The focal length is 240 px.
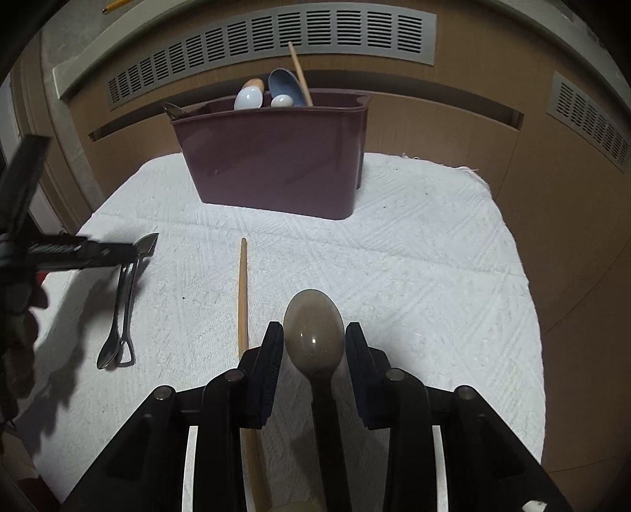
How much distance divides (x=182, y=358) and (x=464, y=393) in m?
0.16

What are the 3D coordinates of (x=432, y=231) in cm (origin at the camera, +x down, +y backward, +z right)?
(-3.4, -20.8, 11.1)

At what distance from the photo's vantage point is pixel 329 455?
0.10 meters

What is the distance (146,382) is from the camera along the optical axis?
0.13 m

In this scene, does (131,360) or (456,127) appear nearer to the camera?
(131,360)

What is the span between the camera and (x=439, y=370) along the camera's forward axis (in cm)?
12.9

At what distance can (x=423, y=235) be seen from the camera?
205 millimetres

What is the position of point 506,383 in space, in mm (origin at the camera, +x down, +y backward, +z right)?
(80, -112, 131)

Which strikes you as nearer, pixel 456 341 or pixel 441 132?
pixel 456 341

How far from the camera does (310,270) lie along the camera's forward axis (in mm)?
186

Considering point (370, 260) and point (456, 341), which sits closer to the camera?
point (456, 341)

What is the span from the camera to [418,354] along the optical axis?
138 millimetres

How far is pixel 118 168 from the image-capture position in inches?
16.42

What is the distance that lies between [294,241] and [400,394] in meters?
0.16

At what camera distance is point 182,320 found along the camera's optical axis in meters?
0.16

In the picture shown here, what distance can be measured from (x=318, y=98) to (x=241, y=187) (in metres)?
0.12

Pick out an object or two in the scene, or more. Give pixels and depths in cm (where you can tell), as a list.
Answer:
- maroon bin (275, 165): 19.3 cm
- wooden chopstick (242, 299): 16.8 cm
- vent grille (275, 43)
- patterned sleeve (15, 334)
- grey-brown spoon (313, 331): 11.8 cm

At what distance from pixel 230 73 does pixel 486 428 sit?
42.8cm
